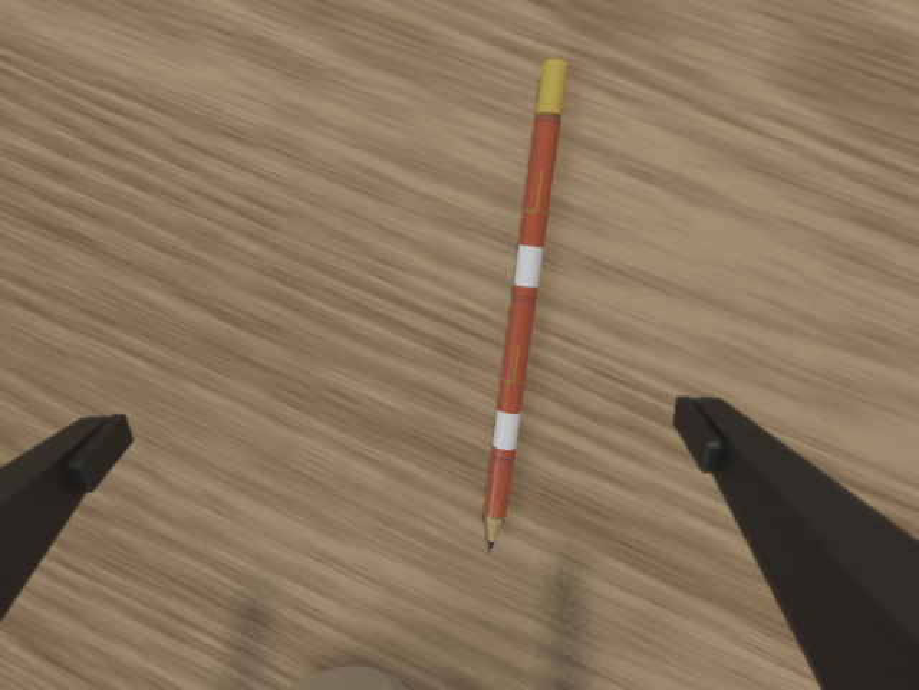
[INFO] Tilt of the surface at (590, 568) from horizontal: 0 deg
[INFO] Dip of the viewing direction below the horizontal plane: 75 deg
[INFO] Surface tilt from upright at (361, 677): 0 deg
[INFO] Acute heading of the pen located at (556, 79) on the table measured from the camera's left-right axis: 83 deg
